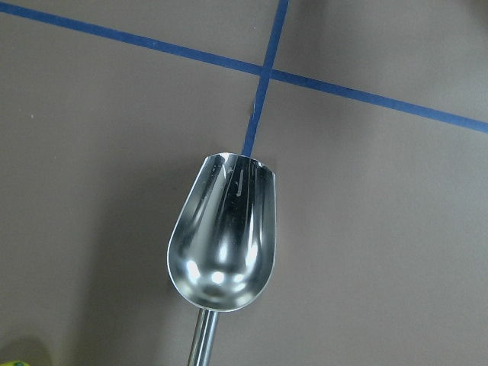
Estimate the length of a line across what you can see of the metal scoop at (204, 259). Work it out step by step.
True size ≈ 9.9 cm
Edges: (167, 258), (273, 261)
Size in the image = sqrt((273 - 167)^2 + (261 - 258)^2) = 106 px
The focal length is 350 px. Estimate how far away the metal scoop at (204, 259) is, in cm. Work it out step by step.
Distance from the camera = focal length * true size / size in the image = 350 * 9.9 / 106 = 32.7 cm
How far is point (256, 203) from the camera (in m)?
0.34
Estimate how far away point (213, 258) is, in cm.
32.4
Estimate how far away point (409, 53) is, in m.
0.37
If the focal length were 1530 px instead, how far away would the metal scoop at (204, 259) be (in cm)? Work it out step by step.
Distance from the camera = focal length * true size / size in the image = 1530 * 9.9 / 106 = 142.9 cm
